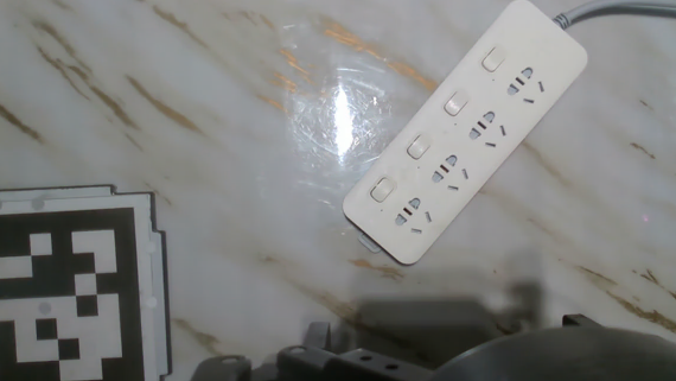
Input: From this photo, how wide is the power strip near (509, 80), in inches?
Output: ~2.8in
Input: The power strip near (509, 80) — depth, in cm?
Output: ~39.6cm
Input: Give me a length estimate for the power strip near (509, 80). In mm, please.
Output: ~208mm
